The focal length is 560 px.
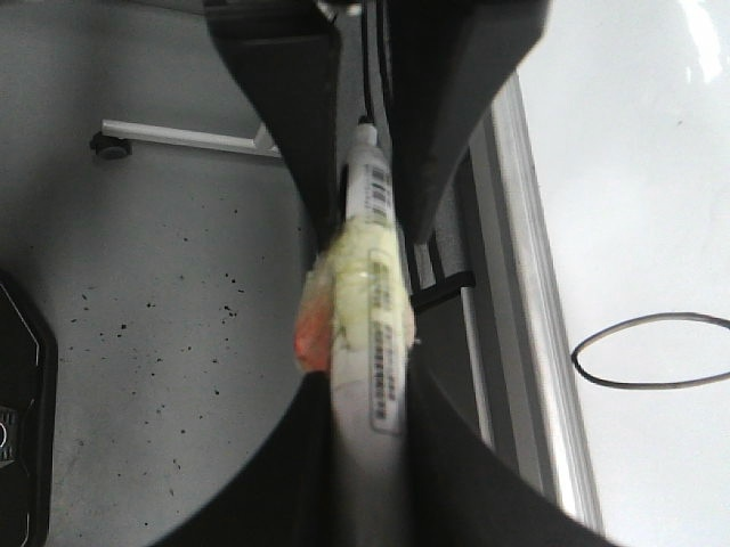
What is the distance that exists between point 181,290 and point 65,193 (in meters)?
0.263

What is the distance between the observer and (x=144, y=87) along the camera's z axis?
1114 millimetres

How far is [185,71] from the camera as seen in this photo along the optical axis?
115.8 cm

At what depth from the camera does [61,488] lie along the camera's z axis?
2.845 feet

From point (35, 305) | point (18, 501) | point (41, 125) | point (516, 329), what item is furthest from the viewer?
point (41, 125)

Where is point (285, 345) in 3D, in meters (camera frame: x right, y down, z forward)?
(-0.162, 0.163, 1.076)

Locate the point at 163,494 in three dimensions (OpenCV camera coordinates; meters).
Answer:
(-0.337, 0.381, 0.922)

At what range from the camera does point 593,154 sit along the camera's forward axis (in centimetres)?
30.7

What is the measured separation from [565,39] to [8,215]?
3.145 ft

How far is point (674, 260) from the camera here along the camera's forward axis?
0.274 metres

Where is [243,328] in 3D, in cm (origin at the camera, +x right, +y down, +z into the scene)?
(-23.8, 12.7, 105.3)

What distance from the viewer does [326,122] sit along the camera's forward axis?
0.398 feet

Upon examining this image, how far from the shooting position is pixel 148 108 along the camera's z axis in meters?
1.106

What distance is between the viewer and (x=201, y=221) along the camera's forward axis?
108.2 centimetres

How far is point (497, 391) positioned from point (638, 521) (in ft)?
0.430

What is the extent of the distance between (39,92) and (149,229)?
32.1 cm

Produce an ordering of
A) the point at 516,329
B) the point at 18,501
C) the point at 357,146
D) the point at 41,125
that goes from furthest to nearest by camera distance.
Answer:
the point at 41,125 → the point at 18,501 → the point at 516,329 → the point at 357,146

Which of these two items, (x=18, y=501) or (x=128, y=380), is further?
(x=128, y=380)

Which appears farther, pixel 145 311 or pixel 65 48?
pixel 65 48

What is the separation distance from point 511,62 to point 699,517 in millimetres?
233

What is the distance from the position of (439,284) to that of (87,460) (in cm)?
73.1

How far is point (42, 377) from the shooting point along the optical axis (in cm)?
84.5

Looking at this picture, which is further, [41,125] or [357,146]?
[41,125]
